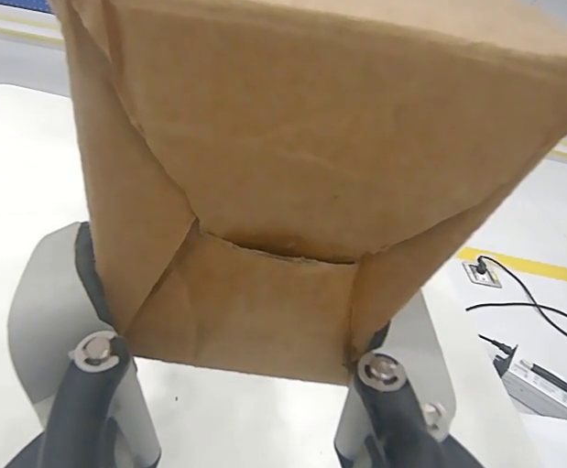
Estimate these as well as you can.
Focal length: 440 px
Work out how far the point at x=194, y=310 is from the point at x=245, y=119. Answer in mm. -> 46 millimeters
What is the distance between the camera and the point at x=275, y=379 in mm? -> 301 millimeters
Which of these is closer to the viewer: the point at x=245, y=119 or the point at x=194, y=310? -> the point at x=245, y=119
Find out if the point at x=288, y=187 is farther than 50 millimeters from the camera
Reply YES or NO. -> YES
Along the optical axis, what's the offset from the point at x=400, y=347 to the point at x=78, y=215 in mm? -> 287 millimeters
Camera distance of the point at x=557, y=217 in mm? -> 2337 millimeters
